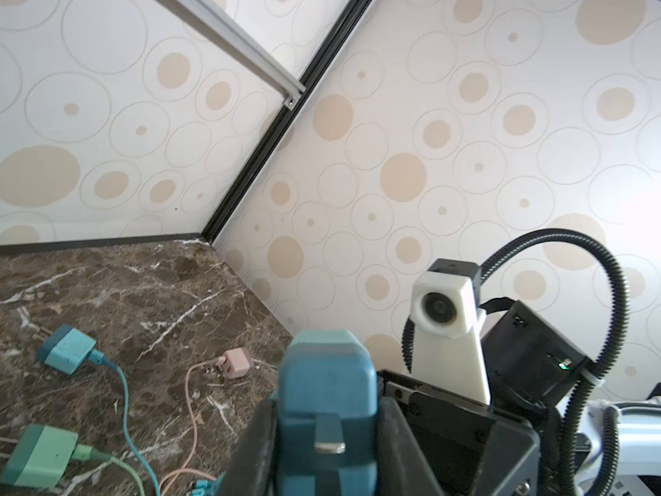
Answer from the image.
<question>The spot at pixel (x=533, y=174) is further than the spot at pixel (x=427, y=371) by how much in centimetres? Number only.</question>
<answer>42.8</answer>
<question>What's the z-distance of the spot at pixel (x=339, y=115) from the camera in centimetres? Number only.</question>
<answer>76.8</answer>
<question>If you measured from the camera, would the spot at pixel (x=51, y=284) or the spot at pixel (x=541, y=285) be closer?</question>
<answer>spot at pixel (x=51, y=284)</answer>
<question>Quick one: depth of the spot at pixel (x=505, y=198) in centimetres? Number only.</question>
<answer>67.8</answer>
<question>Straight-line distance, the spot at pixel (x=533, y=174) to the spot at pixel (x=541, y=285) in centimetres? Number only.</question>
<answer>21.4</answer>
